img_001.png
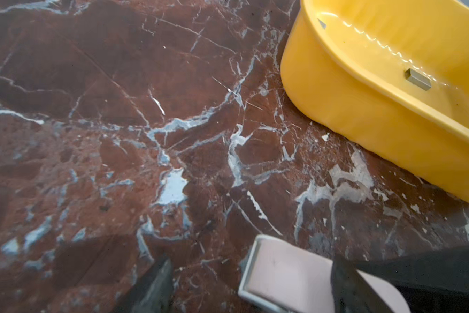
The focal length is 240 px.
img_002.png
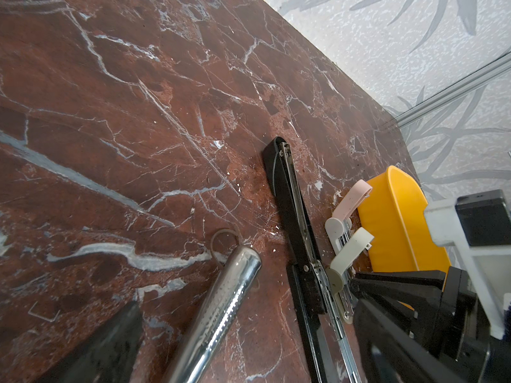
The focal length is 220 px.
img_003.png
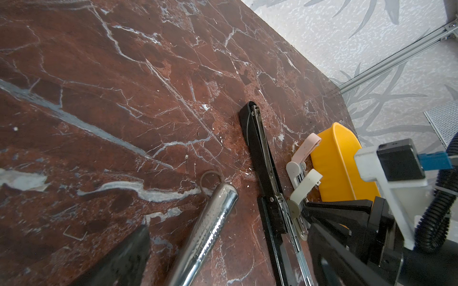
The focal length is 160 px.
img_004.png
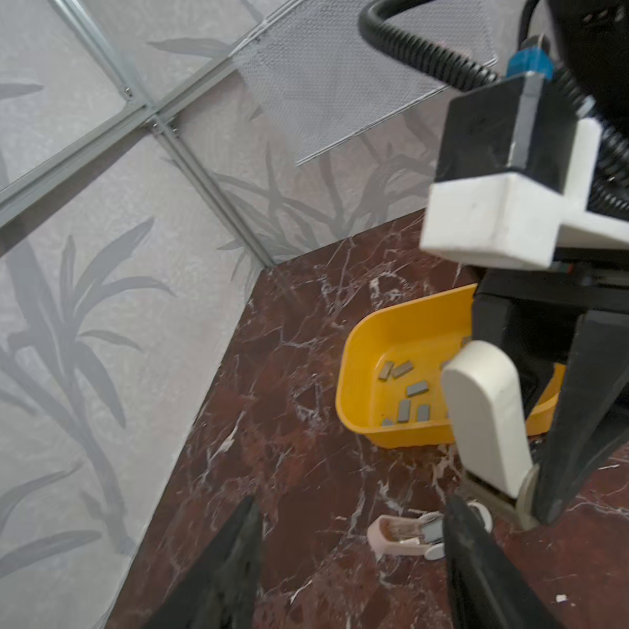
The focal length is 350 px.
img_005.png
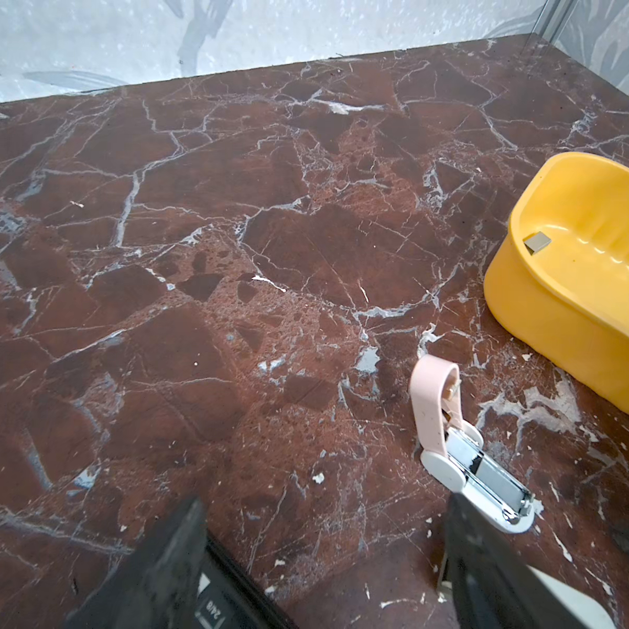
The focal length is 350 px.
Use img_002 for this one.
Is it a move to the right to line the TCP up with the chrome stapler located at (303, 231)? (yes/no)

Yes

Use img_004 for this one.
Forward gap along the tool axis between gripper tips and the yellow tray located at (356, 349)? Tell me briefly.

About 334 mm, forward only.

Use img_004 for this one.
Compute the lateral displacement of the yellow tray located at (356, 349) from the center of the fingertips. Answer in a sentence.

That's 11 mm to the right.

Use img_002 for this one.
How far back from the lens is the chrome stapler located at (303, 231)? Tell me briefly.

234 mm, roughly.

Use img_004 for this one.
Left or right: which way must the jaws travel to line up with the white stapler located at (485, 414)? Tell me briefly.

Hmm, right.

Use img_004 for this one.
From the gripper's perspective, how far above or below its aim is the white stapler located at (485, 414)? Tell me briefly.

Roughly 4 mm up.

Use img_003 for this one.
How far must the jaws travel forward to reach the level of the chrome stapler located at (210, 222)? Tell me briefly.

Looks like 42 mm.

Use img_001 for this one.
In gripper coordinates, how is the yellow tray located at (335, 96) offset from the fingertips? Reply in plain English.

About 56 mm to the right, 40 mm up and 83 mm forward.

